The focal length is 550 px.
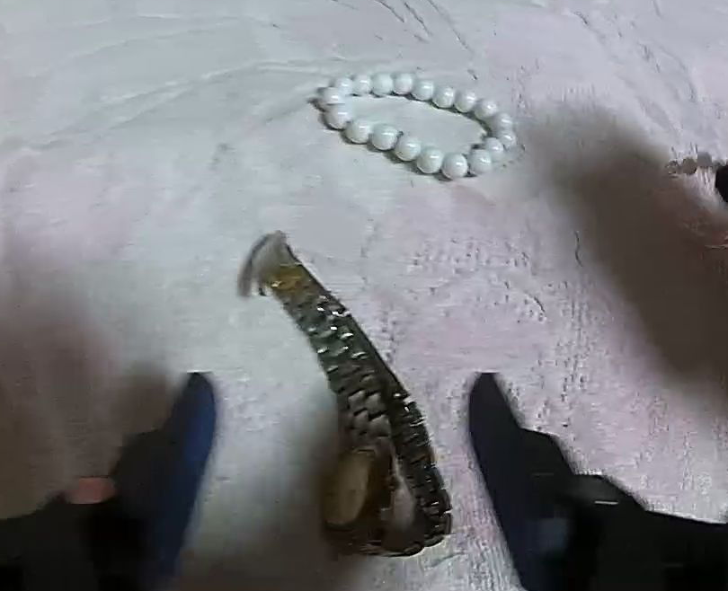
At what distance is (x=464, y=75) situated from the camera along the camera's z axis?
0.779ft

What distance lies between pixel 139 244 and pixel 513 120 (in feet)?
0.53

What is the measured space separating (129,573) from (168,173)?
0.15 meters

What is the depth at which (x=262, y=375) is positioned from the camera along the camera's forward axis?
158mm

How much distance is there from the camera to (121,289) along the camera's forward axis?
0.16 metres

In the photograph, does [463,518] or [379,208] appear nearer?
[463,518]

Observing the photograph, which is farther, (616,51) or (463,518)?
(616,51)

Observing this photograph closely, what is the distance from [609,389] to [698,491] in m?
0.05

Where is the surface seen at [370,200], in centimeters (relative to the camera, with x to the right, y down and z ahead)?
(0.2, -3.3, 19.3)

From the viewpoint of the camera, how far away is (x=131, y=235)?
17.4cm

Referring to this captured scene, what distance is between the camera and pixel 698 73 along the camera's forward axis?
0.29 metres

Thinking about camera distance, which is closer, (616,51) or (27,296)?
(27,296)

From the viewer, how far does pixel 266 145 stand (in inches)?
7.81

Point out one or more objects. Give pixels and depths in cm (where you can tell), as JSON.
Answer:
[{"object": "pale pink towel", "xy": [67, 75], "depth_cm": 21.2}, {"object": "metal-band wristwatch", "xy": [369, 418]}, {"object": "white bead bracelet", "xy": [418, 127]}]

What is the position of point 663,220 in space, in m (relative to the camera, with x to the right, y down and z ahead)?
(0.129, -0.030, 0.211)

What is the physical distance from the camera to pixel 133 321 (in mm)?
160

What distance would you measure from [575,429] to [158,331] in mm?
132

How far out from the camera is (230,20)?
0.793 feet
